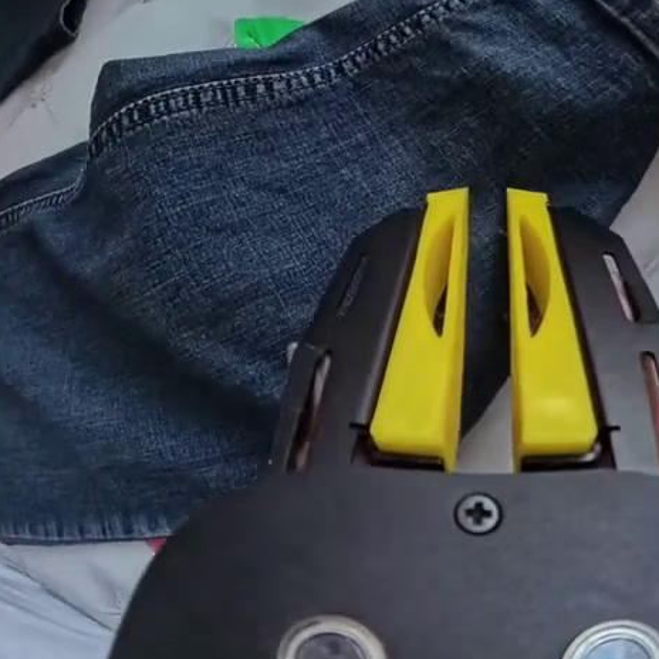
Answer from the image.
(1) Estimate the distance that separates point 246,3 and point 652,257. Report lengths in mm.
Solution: 298
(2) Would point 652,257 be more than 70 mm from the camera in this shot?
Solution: Yes.
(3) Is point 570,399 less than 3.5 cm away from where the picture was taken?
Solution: No.
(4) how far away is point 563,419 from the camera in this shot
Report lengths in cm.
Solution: 6.1
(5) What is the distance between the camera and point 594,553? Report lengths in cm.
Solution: 4.4
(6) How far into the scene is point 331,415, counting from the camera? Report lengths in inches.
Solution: 3.0
